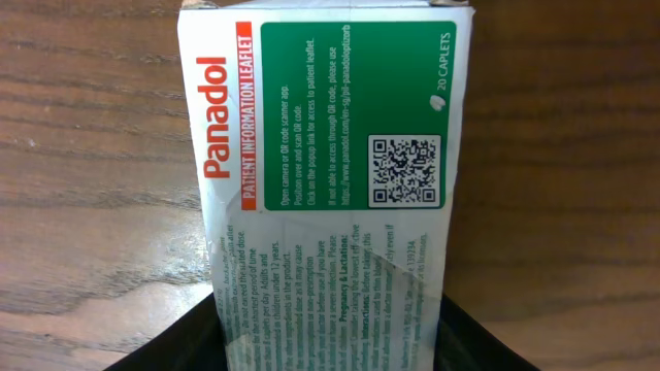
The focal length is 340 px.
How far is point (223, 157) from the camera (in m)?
0.065
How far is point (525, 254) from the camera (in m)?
0.090
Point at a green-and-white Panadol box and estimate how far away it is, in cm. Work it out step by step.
Pixel: (326, 78)
Edge pixels: (200, 185), (453, 185)
Size in the image = 453 - 200 = 253 px
Real size ≈ 4.9 cm
Distance from the camera = focal length * real size / size in the image = 340 * 4.9 / 253 = 6.6 cm
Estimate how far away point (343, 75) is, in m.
0.061
